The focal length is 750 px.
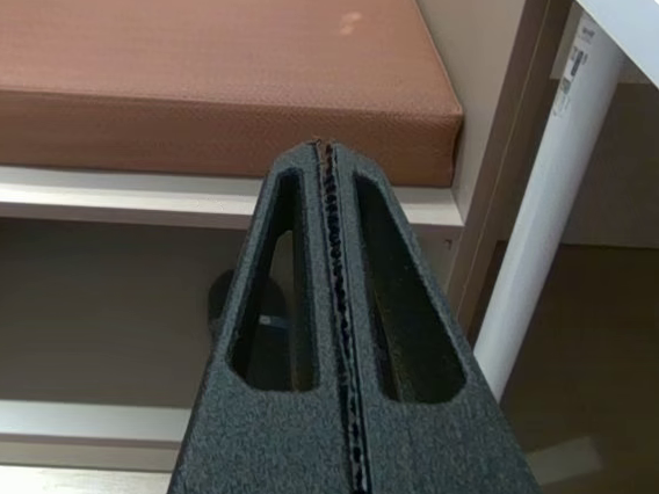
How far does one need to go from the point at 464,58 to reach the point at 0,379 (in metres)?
0.680

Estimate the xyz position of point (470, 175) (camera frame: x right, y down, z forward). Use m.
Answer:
(0.126, -0.066, 0.702)

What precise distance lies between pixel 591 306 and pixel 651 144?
278mm

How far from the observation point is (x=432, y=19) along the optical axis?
85.7 centimetres

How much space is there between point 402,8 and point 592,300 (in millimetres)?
624

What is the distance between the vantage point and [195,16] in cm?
79.4

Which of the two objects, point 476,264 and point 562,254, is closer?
point 476,264

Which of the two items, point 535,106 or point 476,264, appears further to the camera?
point 476,264

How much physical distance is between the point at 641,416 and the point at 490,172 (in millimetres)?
598

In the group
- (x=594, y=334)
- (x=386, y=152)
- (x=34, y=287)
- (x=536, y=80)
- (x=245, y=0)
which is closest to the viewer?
(x=536, y=80)

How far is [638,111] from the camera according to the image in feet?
3.962

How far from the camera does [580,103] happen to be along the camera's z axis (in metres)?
0.545

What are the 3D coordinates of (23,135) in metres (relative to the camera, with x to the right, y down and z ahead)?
(-0.287, -0.105, 0.673)

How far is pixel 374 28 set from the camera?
82.1cm

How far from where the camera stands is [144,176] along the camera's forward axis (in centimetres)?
70.7

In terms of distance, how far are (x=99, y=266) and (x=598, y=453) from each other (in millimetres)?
737

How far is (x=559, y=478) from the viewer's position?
101.4cm

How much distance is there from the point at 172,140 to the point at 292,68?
138 millimetres

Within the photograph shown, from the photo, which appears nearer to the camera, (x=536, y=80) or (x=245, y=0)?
(x=536, y=80)

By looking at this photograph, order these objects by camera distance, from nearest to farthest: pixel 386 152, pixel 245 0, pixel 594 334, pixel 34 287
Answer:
pixel 386 152, pixel 245 0, pixel 34 287, pixel 594 334

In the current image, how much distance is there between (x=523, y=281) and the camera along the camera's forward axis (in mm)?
651

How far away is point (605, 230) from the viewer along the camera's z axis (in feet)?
4.516

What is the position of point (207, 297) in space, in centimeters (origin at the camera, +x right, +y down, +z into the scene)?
(-17.9, 7.2, 107.9)
